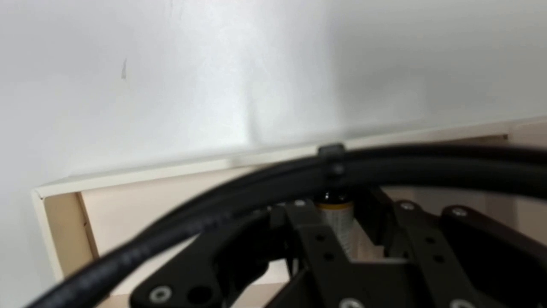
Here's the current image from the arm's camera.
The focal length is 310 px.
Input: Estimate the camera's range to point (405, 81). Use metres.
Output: 0.169 metres
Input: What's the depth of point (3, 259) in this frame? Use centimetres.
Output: 23.0 centimetres
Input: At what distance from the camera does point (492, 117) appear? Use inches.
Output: 6.6 inches
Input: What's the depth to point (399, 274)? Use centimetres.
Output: 9.1 centimetres
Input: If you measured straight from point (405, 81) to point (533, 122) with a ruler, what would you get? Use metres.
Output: 0.061 metres
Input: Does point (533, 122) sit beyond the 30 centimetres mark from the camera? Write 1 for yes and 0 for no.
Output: 0
